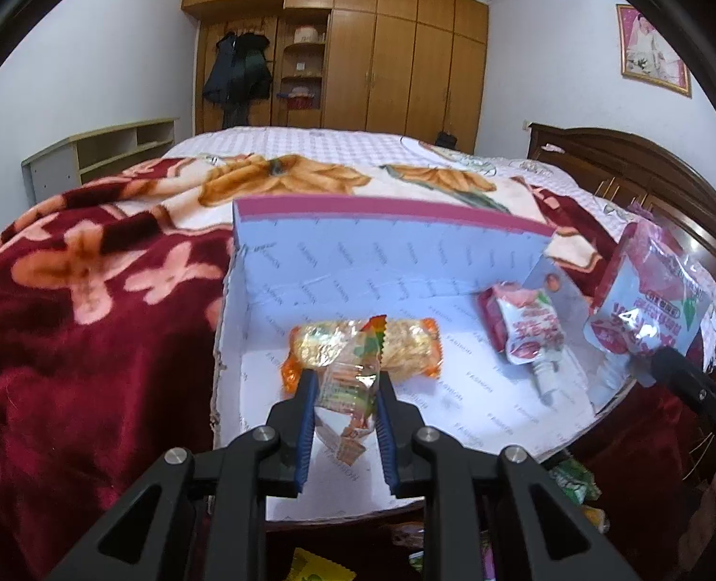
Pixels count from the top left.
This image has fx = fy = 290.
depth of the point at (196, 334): 6.7 inches
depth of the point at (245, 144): 29.7 inches
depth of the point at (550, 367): 7.2 inches
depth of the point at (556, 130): 58.7 inches
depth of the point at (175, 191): 13.7 inches
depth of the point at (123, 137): 39.3 inches
